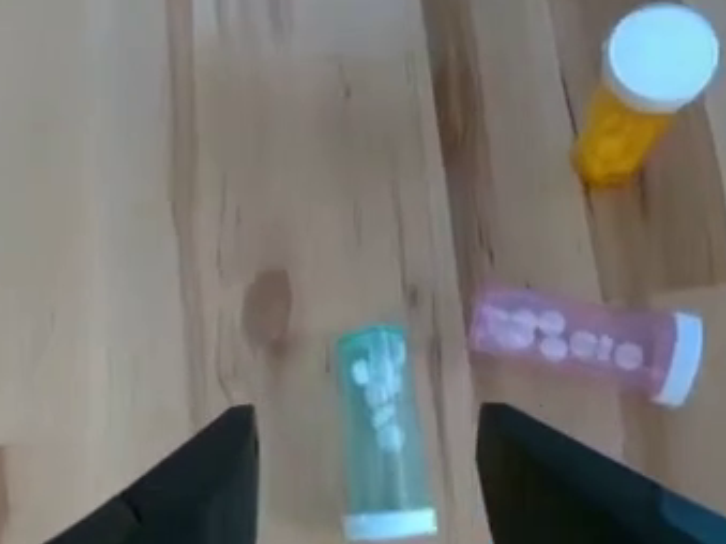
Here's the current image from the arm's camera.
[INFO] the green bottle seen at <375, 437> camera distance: 8.5 inches
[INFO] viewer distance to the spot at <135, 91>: 10.5 inches
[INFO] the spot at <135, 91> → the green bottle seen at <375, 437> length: 6.3 inches
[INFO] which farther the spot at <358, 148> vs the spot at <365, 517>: the spot at <358, 148>
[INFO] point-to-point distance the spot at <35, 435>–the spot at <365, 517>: 4.7 inches
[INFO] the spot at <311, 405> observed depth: 9.0 inches
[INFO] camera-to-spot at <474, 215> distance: 9.4 inches
